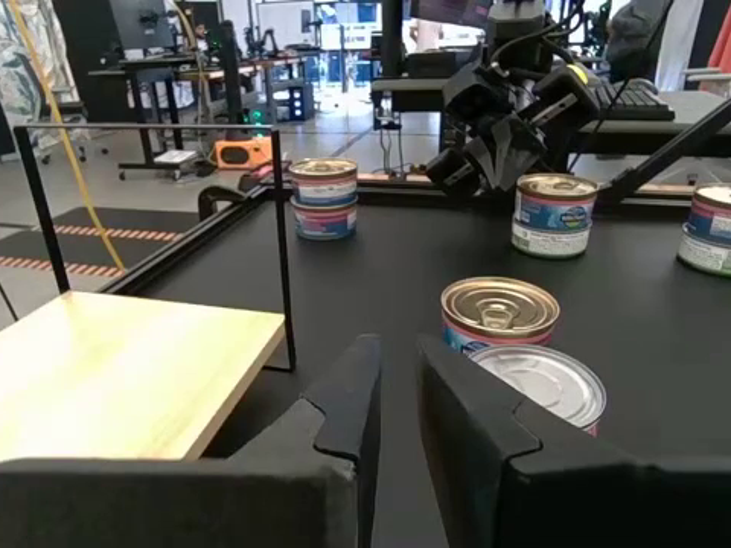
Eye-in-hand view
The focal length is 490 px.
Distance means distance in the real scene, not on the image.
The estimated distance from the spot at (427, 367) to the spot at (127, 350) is 29 centimetres.
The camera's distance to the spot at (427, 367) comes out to 9 centimetres.
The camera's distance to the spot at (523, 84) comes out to 55 centimetres.
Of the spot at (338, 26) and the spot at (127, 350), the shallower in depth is the spot at (127, 350).
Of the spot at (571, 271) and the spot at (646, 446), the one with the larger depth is the spot at (571, 271).
